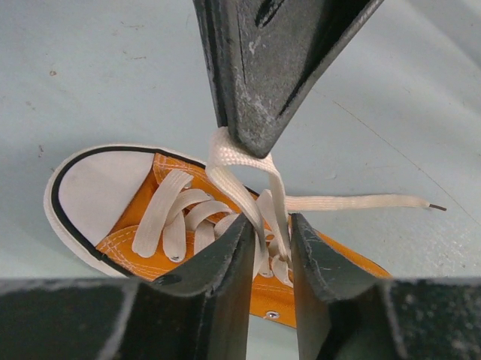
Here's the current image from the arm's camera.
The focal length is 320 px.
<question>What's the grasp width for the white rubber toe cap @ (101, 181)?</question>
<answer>Approximately 40 mm.</answer>
